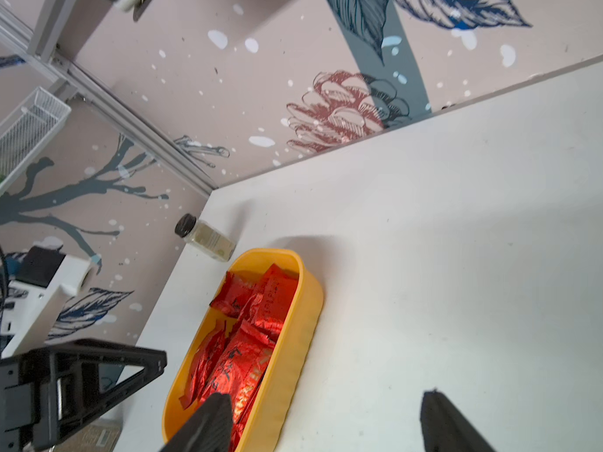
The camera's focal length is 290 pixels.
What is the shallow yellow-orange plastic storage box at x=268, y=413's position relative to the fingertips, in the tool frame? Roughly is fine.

Left: 2 inches, down: 8 inches and forward: 6 inches

